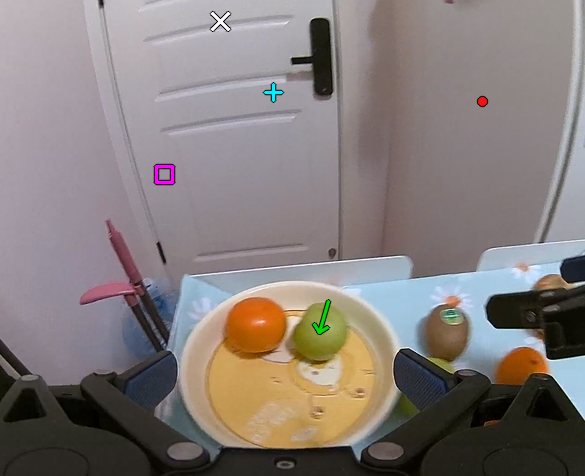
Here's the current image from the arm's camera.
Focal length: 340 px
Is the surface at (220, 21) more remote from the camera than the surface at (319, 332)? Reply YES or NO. YES
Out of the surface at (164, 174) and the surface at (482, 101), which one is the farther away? the surface at (164, 174)
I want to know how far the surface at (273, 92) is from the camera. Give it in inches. Maybe 42.4 inches.
